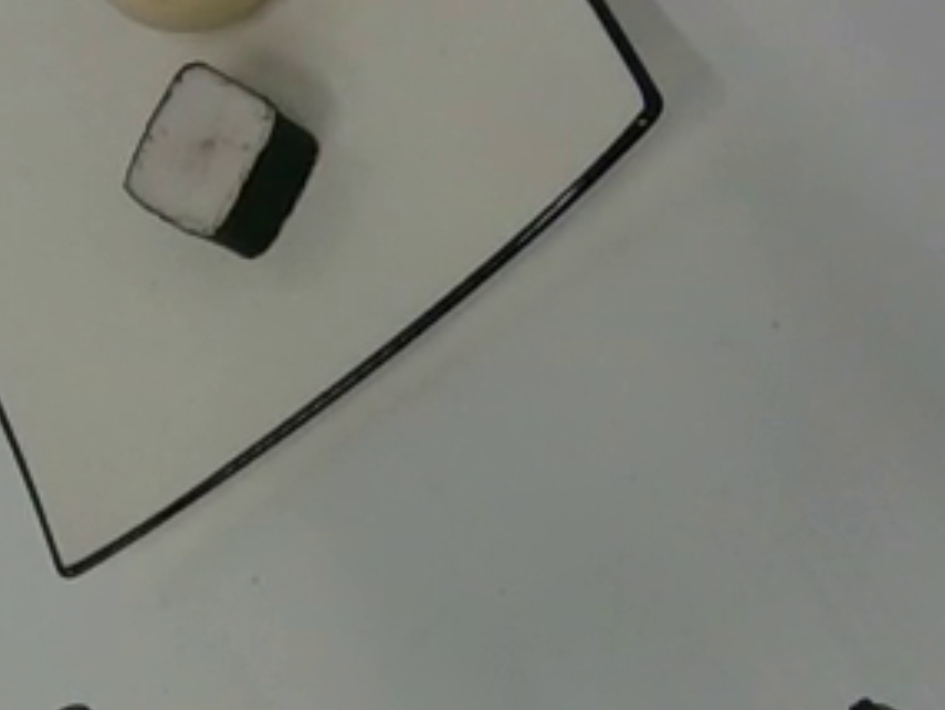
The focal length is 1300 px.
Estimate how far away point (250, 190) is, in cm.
34.9
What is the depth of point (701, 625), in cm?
32.6
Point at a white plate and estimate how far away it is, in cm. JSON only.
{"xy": [459, 68], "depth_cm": 34.8}
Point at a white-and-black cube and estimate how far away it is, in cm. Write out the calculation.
Position in the image: (220, 167)
Opposite edges: (150, 125), (295, 198)
Apparent size = √((295 − 150)² + (198 − 125)²) = 162 px
True size ≈ 4.5 cm
Depth = focal length × true size ÷ apparent size = 1300 × 4.5 ÷ 162 = 36.1 cm
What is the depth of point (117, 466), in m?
0.393
